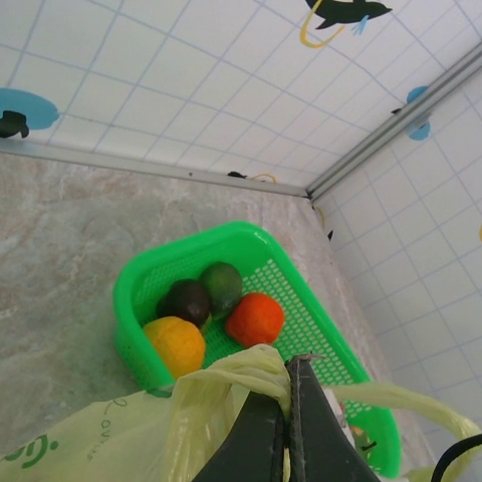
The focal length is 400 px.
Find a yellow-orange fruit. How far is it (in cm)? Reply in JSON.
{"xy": [172, 344], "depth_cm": 39.2}
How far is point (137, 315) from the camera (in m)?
0.446
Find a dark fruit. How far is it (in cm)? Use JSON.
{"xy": [187, 299], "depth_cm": 44.7}
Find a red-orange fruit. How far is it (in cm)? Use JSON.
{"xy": [255, 319], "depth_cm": 49.3}
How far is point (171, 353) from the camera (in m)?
0.388
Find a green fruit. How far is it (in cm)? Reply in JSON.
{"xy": [222, 284], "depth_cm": 49.9}
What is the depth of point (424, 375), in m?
0.803
